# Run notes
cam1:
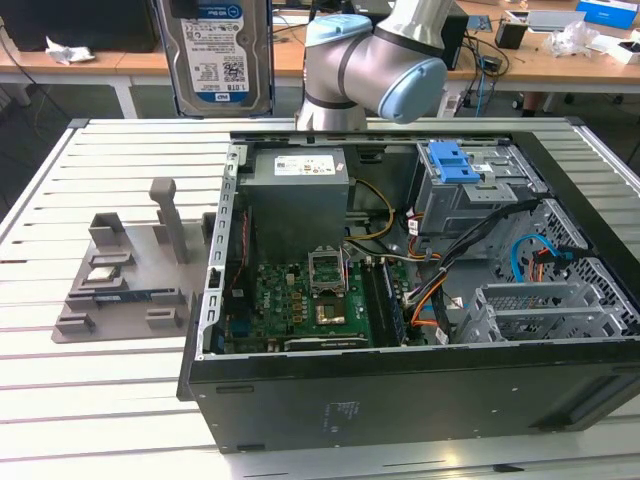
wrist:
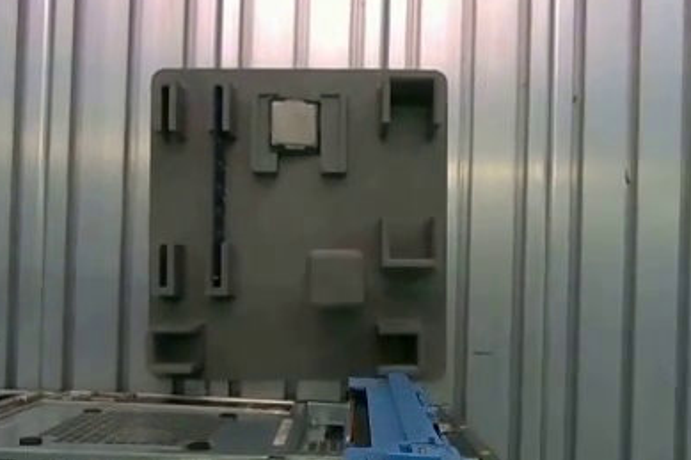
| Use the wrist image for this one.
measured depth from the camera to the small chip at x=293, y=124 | 48.3 cm. |
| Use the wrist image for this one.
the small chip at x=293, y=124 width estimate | 3.3 cm. |
